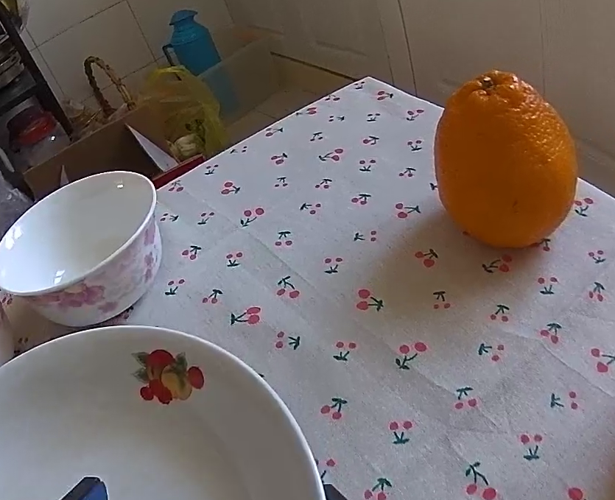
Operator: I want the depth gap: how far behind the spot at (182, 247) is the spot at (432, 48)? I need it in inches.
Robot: roughly 32.3 in
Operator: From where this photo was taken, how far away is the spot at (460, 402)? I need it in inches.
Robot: roughly 9.3 in
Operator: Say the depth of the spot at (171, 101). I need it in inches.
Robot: roughly 52.2 in
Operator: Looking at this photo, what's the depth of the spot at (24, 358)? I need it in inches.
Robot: roughly 6.9 in
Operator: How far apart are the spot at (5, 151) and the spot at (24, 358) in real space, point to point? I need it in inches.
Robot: roughly 58.8 in
